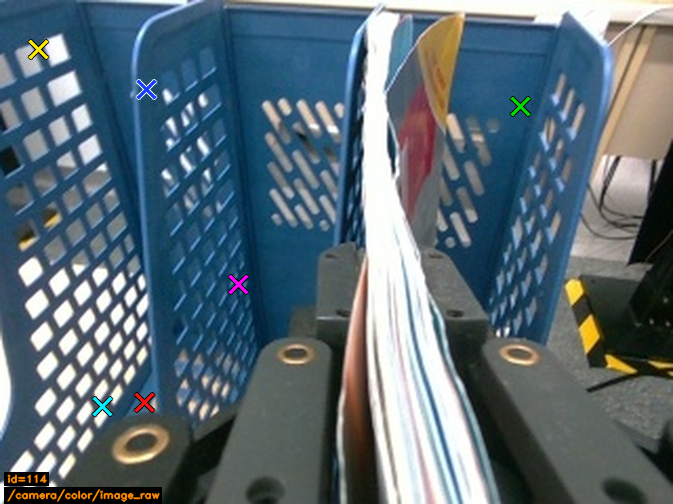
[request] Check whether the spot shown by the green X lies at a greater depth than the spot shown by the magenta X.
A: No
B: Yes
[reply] A: No
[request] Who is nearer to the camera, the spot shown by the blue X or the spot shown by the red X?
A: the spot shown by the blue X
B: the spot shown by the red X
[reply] A: the spot shown by the blue X
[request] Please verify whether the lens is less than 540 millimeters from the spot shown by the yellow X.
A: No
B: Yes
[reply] B: Yes
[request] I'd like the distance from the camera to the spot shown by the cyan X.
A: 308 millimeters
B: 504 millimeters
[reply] A: 308 millimeters
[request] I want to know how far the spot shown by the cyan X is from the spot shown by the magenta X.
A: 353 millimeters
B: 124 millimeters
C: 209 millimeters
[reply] B: 124 millimeters
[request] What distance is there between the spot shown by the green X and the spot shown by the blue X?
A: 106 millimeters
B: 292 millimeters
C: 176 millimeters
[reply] C: 176 millimeters
